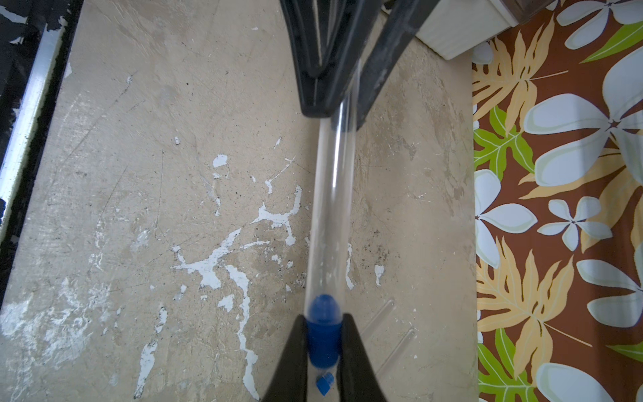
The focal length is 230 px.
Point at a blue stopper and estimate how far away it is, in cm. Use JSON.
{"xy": [325, 330], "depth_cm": 8.1}
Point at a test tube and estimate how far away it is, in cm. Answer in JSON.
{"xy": [336, 147], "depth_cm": 8.5}
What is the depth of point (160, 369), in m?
0.203
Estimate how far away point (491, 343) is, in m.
0.512
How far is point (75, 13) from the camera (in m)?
0.192
